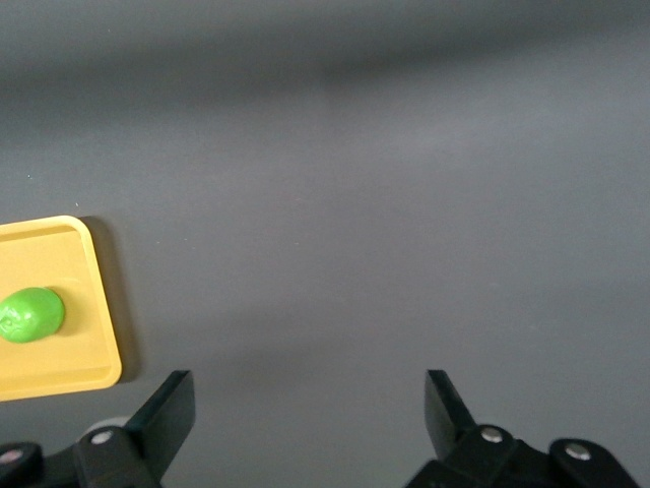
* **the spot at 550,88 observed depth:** 51cm.
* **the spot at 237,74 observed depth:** 53cm.
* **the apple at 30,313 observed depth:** 54cm.
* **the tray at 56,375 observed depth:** 61cm.
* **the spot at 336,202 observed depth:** 55cm.
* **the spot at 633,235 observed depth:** 54cm.
